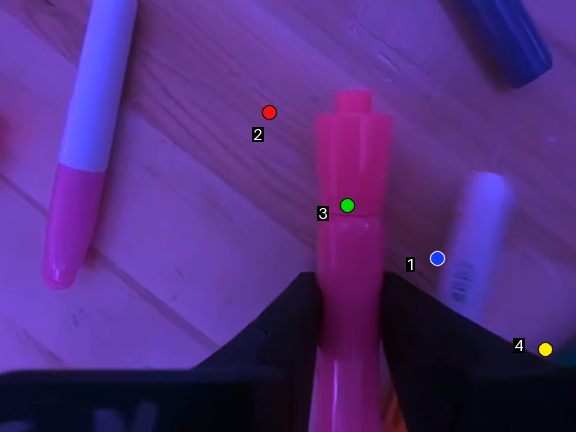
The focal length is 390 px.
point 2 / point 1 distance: 58mm
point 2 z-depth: 101mm
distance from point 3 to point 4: 65mm
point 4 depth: 97mm
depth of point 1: 99mm
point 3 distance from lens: 90mm
